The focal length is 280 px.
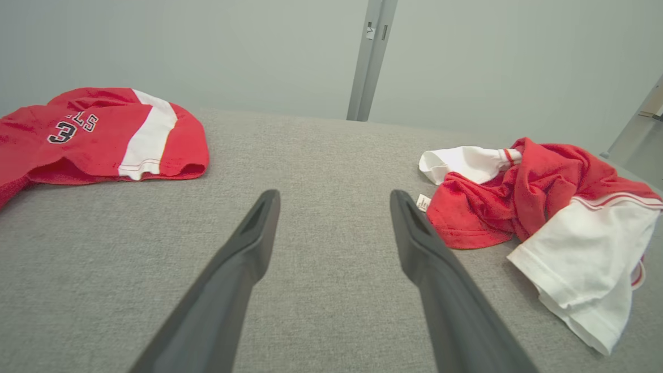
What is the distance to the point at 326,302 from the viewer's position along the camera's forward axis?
0.198 metres

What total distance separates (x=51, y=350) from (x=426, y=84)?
86.8cm

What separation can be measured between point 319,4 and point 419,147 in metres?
0.450

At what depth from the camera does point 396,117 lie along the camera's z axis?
840mm

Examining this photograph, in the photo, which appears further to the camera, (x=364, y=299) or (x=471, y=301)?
(x=364, y=299)

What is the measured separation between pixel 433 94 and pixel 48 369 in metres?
0.891

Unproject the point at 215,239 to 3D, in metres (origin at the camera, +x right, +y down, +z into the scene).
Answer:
(-0.093, 0.043, 0.222)

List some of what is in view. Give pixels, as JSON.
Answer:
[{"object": "small white tag", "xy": [423, 202]}]

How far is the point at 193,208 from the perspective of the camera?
243 millimetres

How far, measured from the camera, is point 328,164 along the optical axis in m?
0.332

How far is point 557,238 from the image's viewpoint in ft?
0.727

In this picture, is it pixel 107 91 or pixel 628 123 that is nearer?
pixel 107 91

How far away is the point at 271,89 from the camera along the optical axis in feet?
2.374

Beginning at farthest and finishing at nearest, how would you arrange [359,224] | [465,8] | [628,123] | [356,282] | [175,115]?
[628,123]
[465,8]
[175,115]
[359,224]
[356,282]

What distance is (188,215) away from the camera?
23.6 centimetres

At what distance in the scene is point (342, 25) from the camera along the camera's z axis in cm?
66.3

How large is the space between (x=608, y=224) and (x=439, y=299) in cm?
24.4

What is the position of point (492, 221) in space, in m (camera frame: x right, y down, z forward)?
(0.158, 0.034, 0.272)
